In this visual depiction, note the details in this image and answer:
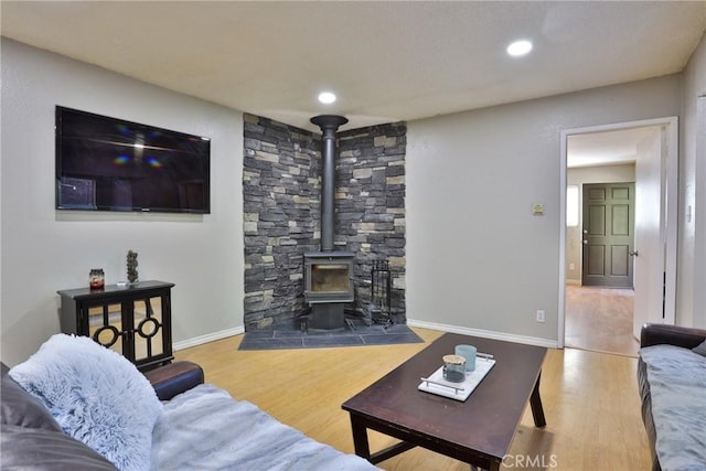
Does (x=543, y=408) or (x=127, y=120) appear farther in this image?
(x=127, y=120)

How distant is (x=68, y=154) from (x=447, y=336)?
2.94m

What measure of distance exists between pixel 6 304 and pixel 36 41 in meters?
1.76

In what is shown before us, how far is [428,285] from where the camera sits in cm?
418

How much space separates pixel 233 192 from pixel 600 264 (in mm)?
6936

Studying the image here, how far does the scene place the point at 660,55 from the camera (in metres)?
2.65

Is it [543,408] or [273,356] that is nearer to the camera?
[543,408]

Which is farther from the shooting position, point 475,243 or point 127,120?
point 475,243

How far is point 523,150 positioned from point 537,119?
0.30m

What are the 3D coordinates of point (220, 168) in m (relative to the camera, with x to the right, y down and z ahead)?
(-1.34, -0.68, 3.72)

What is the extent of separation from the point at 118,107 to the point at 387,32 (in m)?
2.21

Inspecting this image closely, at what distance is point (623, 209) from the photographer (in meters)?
6.97

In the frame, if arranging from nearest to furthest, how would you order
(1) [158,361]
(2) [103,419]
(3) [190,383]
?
1. (2) [103,419]
2. (3) [190,383]
3. (1) [158,361]

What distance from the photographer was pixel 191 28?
2289 millimetres

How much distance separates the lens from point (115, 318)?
2.66m

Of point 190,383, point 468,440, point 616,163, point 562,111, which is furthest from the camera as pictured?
point 616,163

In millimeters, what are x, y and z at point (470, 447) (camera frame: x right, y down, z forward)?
(381, 688, 1201)

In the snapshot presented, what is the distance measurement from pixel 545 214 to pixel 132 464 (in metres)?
3.59

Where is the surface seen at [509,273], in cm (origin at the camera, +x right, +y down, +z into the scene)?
(156, 38, 371)

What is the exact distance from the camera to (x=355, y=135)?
461 centimetres

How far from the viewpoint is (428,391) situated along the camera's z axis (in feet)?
5.17

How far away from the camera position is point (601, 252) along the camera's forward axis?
7141mm

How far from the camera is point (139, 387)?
1.22 m
